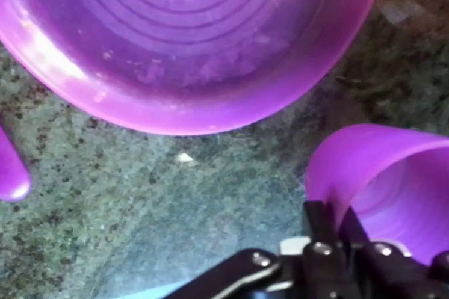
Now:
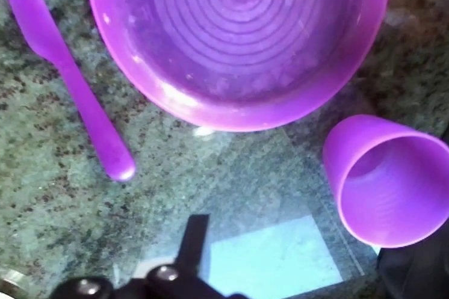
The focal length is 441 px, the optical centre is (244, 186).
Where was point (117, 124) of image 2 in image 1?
[5, 120]
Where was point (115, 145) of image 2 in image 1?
[1, 149]
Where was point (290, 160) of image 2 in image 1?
[252, 181]
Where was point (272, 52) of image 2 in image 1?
[226, 26]
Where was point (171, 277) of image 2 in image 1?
on the gripper
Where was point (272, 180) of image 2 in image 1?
[227, 208]
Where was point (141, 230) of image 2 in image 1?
[43, 270]
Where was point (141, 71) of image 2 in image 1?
[32, 42]
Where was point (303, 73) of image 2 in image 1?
[270, 57]
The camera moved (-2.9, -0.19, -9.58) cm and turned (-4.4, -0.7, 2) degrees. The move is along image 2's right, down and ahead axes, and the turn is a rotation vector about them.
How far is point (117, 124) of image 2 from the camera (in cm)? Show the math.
Match in image 1: (5, 120)
Lens distortion: small
Without the rotation = (5, 120) rotated by (4.4, 0.7, -2) degrees = (6, 94)
Parallax in x = 6 − 117 = -111 px
Pixels from centre = 6 − 244 = -238 px
Depth = (focal length × move right − pixels from centre × move ahead) / parallax = (441 × (-2.9) − (-238) × (-9.58)) / (-111) = (-1278.9 − 2280.04) / (-111) = -3558.94 / (-111) = 32.1 cm
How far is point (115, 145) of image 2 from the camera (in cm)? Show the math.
Match in image 1: (1, 149)
Lens distortion: small
Without the rotation = (1, 149) rotated by (4.4, 0.7, -2) degrees = (4, 123)
Parallax in x = 4 − 115 = -111 px
Pixels from centre = 4 − 244 = -240 px
Depth = (focal length × move right − pixels from centre × move ahead) / parallax = (441 × (-2.9) − (-240) × (-9.58)) / (-111) = (-1278.9 − 2299.2) / (-111) = -3578.1 / (-111) = 32.2 cm
